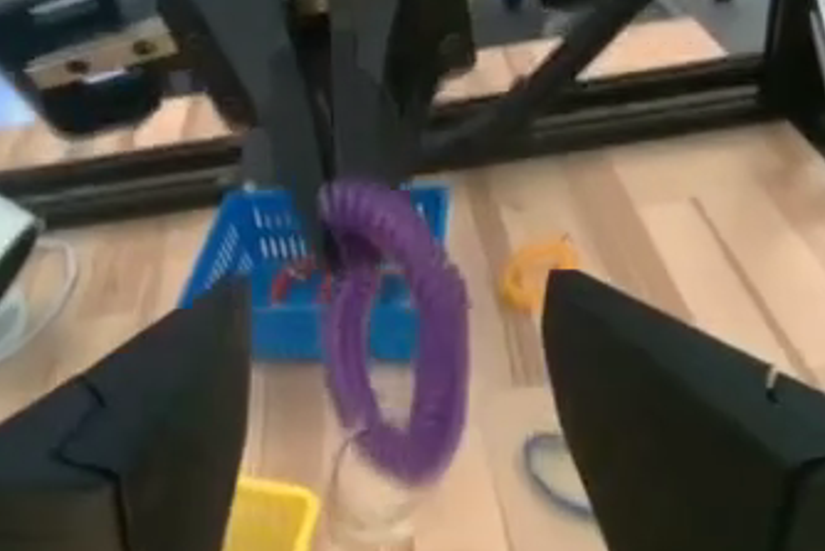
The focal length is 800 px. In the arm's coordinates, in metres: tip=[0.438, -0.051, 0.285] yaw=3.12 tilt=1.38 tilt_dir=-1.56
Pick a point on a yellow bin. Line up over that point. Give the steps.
Yellow bin: pixel (272, 520)
Spot straight below the gripper: below the image
Gap right in the image ~ -0.084 m
Gap up in the image ~ 0.143 m
Image right, in the arm's axes = (cos(yaw), sin(yaw)) = (cos(3.12), sin(3.12)) = (-1.000, 0.022)
Image up, in the arm's axes = (-sin(yaw), cos(yaw)) = (-0.022, -1.000)
Move = gap right * image right + gap up * image up = -0.084 * (-1.000, 0.022) + 0.143 * (-0.022, -1.000) = (0.081, -0.145) m
Target = tip + move = (0.438, -0.051) + (0.081, -0.145) = (0.519, -0.196) m
Distance to move = sqrt(0.081**2 + (-0.145)**2) = 0.166 m
Lined up already (within 0.02 m)? 0.166 >= 0.02, so no
